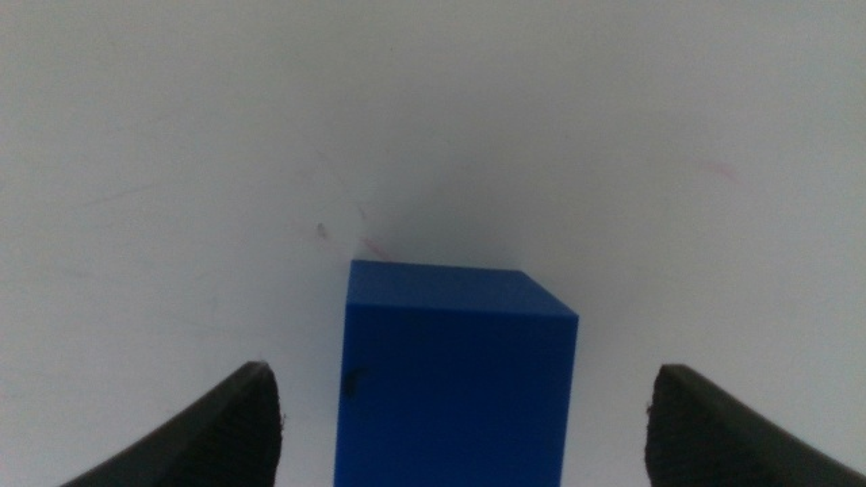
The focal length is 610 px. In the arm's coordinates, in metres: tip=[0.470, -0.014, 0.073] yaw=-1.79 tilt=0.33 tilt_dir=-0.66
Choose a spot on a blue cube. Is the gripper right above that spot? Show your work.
Blue cube: at (453, 372)
Spot straight below the gripper: (454, 399)
Error right in the picture: about 0.000 m
Error up in the picture: about 0.005 m
Picture right, in the arm's axes = (cos(yaw), sin(yaw)) = (cos(-1.79), sin(-1.79)) = (-0.217, -0.976)
Picture up, in the arm's axes = (-sin(yaw), cos(yaw)) = (0.976, -0.217)
Move = error right * picture right + error up * picture up = 0.000 * (-0.217, -0.976) + 0.005 * (0.976, -0.217) = (0.005, -0.001) m
Target = tip + move = (0.470, -0.014) + (0.005, -0.001) = (0.475, -0.015) m
Distance to move = sqrt(0.005^2 + (-0.001)^2) = 0.005 m
Lined up (within 0.02 m)? 0.005 < 0.02, so yes
